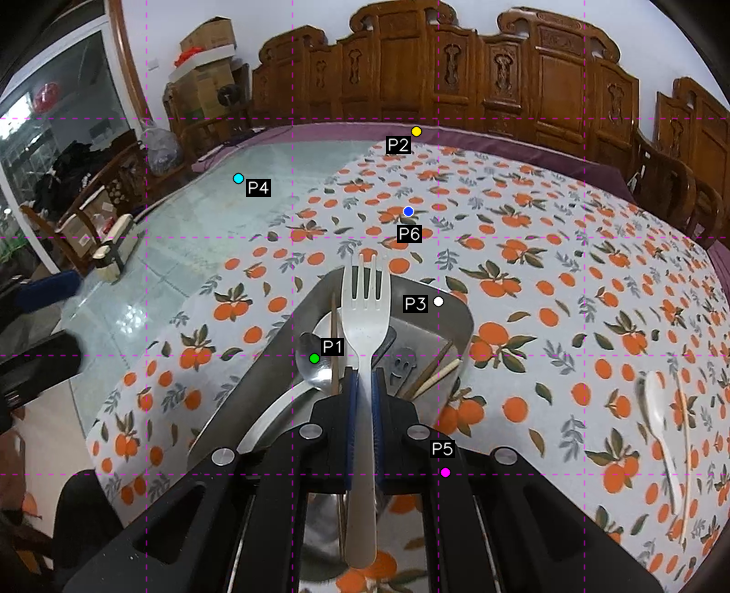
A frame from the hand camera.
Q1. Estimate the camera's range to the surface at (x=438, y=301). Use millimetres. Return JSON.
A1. {"answer_mm": 201}

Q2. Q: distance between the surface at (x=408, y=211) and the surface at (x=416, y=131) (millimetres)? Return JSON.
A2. {"answer_mm": 803}

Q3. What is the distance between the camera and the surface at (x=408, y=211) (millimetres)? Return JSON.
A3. {"answer_mm": 362}

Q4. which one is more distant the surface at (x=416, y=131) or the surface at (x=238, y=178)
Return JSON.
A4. {"answer": "surface at (x=416, y=131)"}

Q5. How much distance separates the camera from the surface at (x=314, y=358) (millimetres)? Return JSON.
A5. {"answer_mm": 203}

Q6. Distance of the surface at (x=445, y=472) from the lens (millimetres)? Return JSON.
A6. {"answer_mm": 61}

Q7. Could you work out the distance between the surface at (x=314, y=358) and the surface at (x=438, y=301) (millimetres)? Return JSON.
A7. {"answer_mm": 101}

